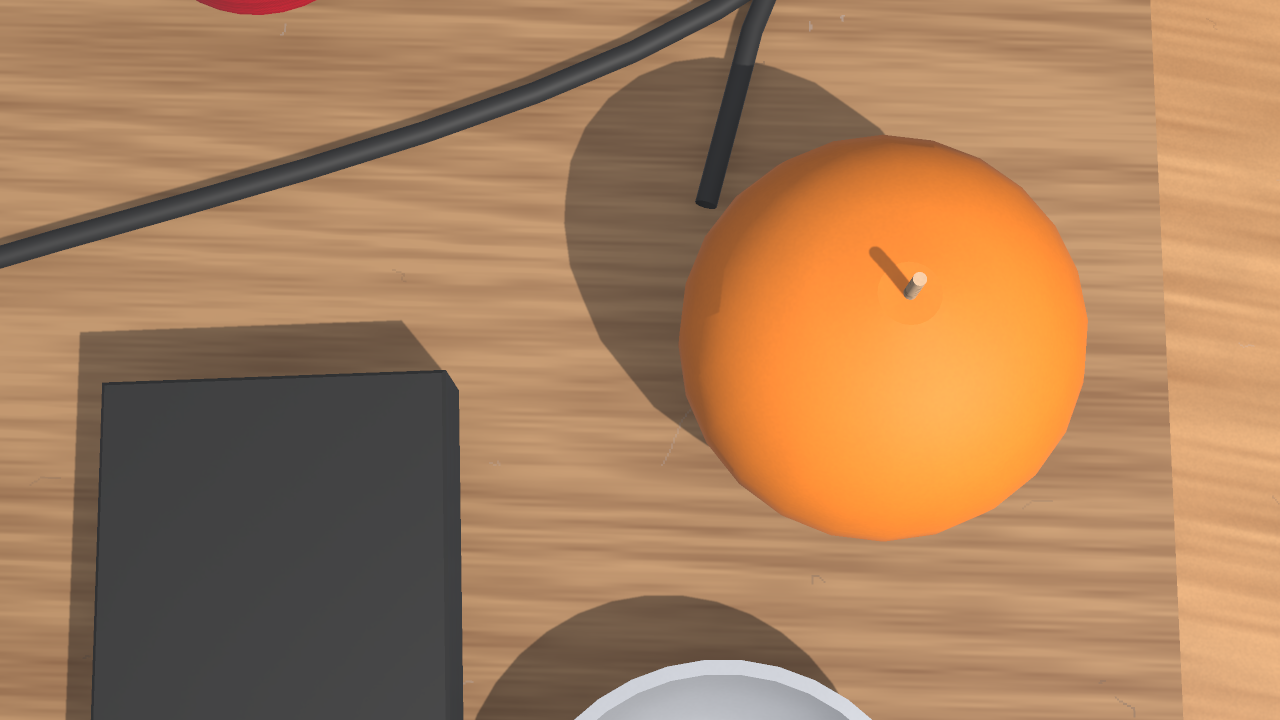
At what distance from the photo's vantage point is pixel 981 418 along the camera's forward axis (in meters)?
0.284

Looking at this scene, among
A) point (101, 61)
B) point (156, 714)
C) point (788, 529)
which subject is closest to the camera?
point (156, 714)

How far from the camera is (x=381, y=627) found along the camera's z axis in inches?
12.57

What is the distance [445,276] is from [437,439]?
0.162 ft

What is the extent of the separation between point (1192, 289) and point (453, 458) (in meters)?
0.174

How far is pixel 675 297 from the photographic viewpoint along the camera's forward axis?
1.180 feet

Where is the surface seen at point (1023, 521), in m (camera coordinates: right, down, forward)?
(0.086, 0.036, 0.349)

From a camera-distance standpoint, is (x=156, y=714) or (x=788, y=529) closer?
(x=156, y=714)

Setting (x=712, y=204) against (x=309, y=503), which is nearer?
(x=309, y=503)

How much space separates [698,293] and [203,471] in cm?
11.1

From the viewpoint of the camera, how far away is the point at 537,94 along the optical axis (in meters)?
0.365

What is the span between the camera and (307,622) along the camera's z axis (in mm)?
320

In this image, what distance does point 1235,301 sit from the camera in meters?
0.359

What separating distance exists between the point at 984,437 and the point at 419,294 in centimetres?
14.0

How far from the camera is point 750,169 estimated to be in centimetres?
36.6

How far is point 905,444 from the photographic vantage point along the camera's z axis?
0.929ft

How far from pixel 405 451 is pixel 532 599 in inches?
1.83

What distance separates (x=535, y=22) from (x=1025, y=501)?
0.161 m

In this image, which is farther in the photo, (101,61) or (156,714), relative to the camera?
(101,61)

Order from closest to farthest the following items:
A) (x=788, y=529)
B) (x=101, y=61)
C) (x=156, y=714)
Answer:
(x=156, y=714)
(x=788, y=529)
(x=101, y=61)

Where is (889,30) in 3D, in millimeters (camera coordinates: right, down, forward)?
(60, -79, 373)

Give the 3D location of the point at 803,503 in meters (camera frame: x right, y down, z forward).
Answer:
(0.032, 0.028, 0.300)

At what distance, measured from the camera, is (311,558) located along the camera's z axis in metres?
0.322
